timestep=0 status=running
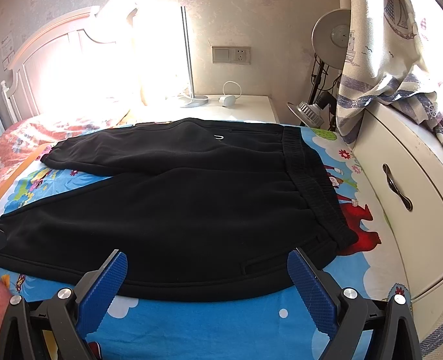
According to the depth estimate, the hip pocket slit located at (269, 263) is 0.24 m from the camera.
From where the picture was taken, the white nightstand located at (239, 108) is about 0.76 m away.
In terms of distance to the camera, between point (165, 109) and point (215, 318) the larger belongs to point (165, 109).
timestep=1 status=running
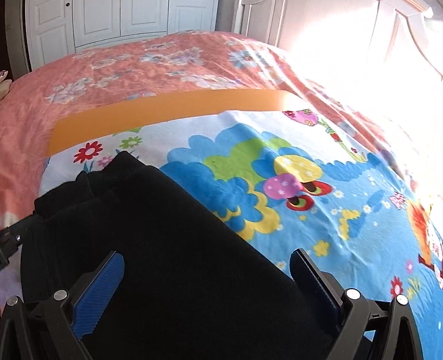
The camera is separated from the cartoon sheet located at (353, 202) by 0.24 m.
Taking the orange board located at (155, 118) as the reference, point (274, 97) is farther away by 0.14 m.
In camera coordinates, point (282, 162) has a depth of 0.27 m.
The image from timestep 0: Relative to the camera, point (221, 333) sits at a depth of 0.19 m.
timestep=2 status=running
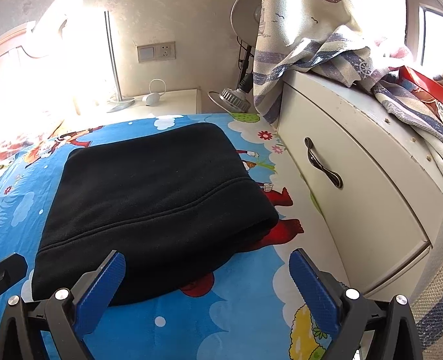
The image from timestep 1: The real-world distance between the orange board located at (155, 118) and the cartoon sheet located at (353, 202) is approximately 0.33 m.
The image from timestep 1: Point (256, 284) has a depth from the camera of 0.12 m.
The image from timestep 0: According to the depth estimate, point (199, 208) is 0.30 m from the camera.
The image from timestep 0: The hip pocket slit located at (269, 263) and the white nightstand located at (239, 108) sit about 0.65 m from each other.
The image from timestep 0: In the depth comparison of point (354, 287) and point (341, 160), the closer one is point (354, 287).
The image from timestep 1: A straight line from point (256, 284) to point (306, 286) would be 0.05 m long.
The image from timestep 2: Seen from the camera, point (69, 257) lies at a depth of 0.15 m.
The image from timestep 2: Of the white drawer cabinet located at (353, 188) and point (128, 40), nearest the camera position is the white drawer cabinet located at (353, 188).
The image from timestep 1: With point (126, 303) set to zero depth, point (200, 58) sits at 0.56 m.
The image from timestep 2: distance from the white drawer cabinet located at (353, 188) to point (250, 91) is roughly 0.54 m
